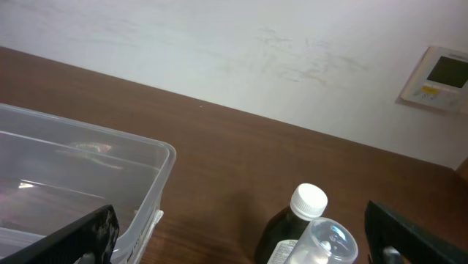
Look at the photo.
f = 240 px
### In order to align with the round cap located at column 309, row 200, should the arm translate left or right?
Going by the photo, right.

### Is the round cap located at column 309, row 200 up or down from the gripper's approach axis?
Move the gripper down.

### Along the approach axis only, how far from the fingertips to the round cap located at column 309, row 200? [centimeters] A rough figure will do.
10 cm in the pointing direction.

